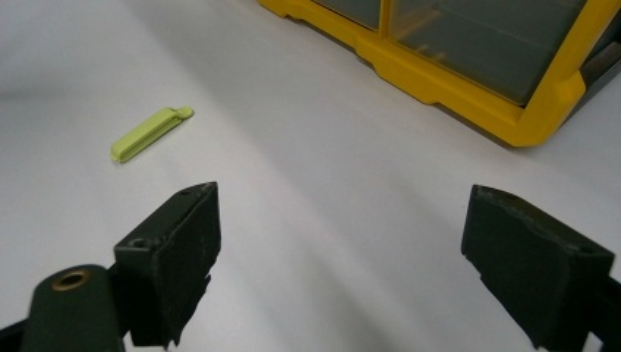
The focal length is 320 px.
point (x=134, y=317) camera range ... 0.06 metres.
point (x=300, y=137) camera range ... 0.23 metres.
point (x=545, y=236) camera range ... 0.07 metres.
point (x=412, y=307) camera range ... 0.15 metres.
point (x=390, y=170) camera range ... 0.20 metres.
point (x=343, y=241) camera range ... 0.18 metres.
